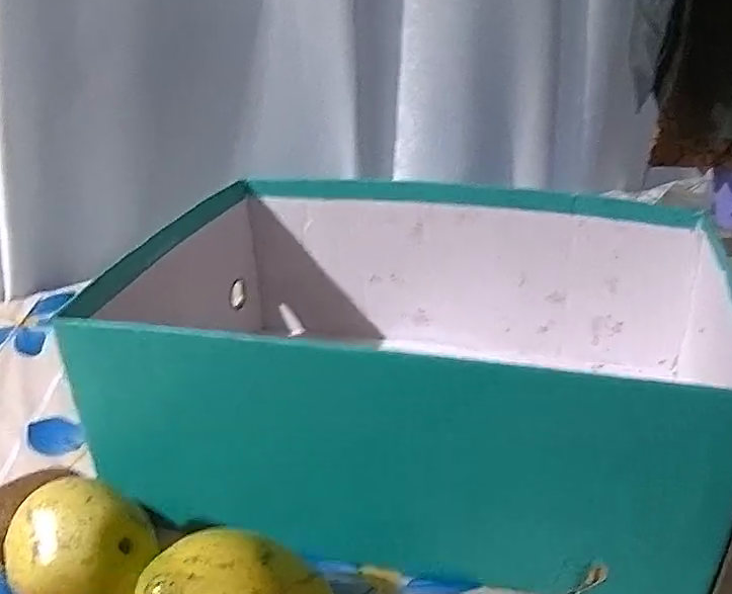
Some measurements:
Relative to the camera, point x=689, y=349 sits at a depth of 42.0 centimeters.
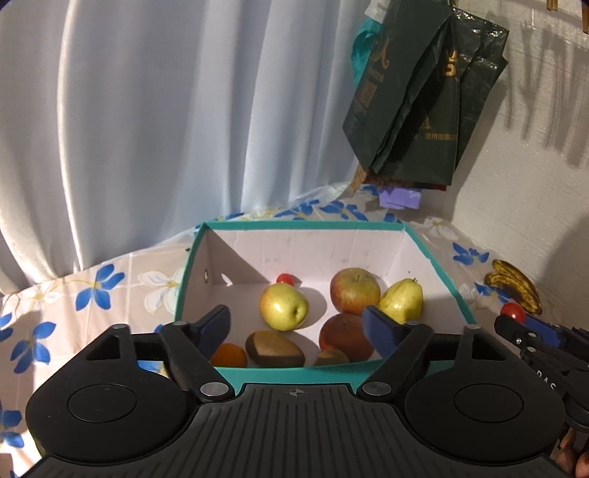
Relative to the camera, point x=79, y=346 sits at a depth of 26.9 centimeters.
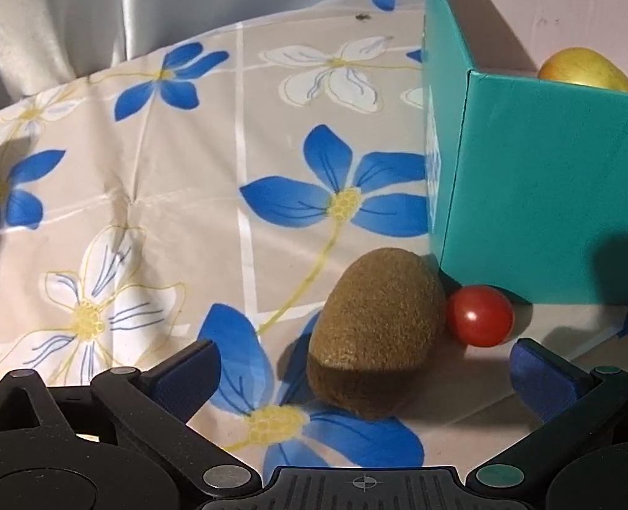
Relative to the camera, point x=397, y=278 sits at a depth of 16.4 centimeters.
